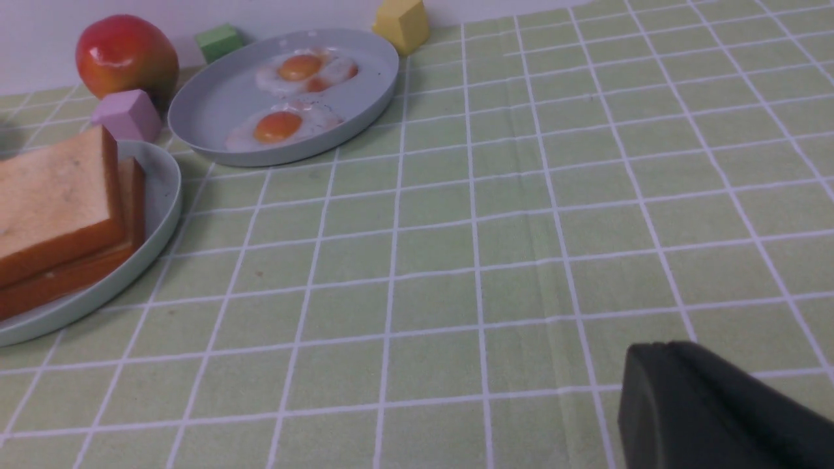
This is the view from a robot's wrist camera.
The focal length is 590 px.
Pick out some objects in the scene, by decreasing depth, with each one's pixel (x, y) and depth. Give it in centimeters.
green block: [215, 43], 51.8 cm
fried egg: [318, 70], 50.8 cm
gray plate: [219, 98], 50.5 cm
red apple: [119, 53], 47.2 cm
purple block: [131, 114], 45.4 cm
fried egg: [294, 122], 45.2 cm
gray plate: [163, 178], 42.7 cm
bread slice: [61, 202], 35.5 cm
bread slice: [73, 276], 35.1 cm

